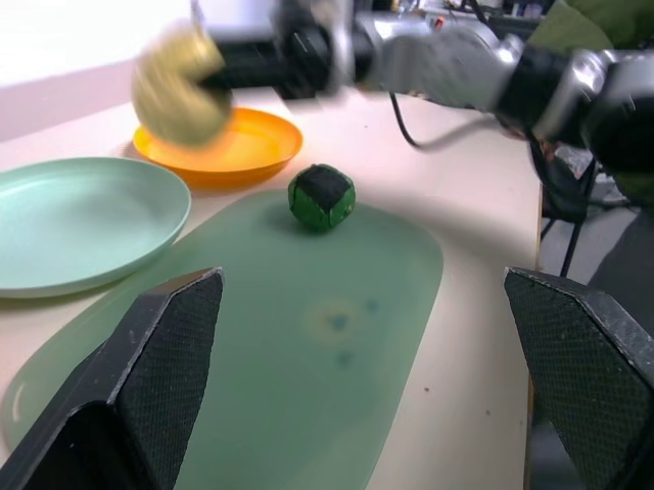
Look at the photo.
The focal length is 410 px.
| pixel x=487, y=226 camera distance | 0.401 m |
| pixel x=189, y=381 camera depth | 0.079 m |
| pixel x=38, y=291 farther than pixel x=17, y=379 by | 0.035 m |
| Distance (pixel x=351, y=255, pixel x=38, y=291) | 0.222 m |
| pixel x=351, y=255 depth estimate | 0.338 m |
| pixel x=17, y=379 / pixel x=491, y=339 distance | 0.292 m |
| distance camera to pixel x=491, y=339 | 0.280 m |
